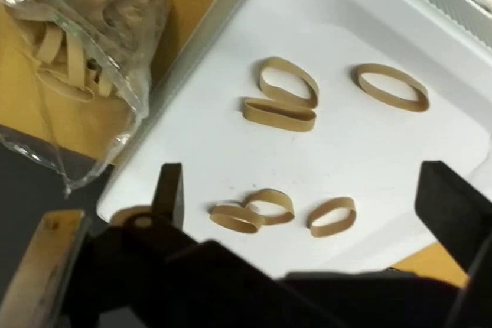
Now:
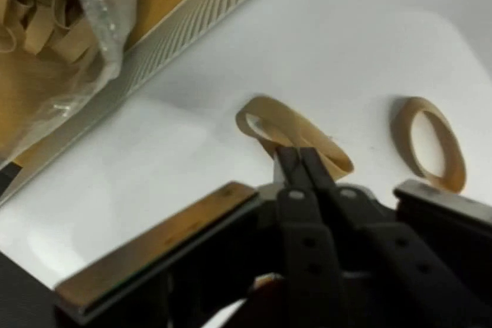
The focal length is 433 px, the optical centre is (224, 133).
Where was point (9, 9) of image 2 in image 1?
[86, 75]
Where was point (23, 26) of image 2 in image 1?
[96, 82]
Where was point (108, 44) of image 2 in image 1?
[136, 106]
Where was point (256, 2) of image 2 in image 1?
[224, 45]
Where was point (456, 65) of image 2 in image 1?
[360, 57]
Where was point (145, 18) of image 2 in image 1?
[177, 44]
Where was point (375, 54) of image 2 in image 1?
[306, 60]
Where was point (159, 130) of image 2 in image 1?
[191, 131]
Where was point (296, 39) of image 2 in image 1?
[255, 61]
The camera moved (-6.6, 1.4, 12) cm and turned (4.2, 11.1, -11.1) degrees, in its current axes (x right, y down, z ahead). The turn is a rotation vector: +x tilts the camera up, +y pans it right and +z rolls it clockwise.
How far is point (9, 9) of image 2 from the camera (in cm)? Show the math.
Match in image 1: (86, 75)
Lens distortion: small
Corrected for the turn = (86, 75) rotated by (-4.2, -11.1, 11.1) degrees = (1, 68)
Disparity in y = 68 - 9 = 59 px
Pixels from centre = 68 - 133 = -65 px
Depth = (focal length * move down - pixels from centre * move ahead) / disparity = (433 * 1.4 - (-65) * 12) / 59 = (606.2 - (-780)) / 59 = 1386.2 / 59 = 23.5 cm
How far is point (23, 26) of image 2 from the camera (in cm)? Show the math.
Match in image 1: (96, 82)
Lens distortion: small
Corrected for the turn = (96, 82) rotated by (-4.2, -11.1, 11.1) degrees = (10, 77)
Disparity in y = 77 - 26 = 51 px
Pixels from centre = 77 - 133 = -56 px
Depth = (focal length * move down - pixels from centre * move ahead) / disparity = (433 * 1.4 - (-56) * 12) / 51 = (606.2 - (-672)) / 51 = 1278.2 / 51 = 25.1 cm
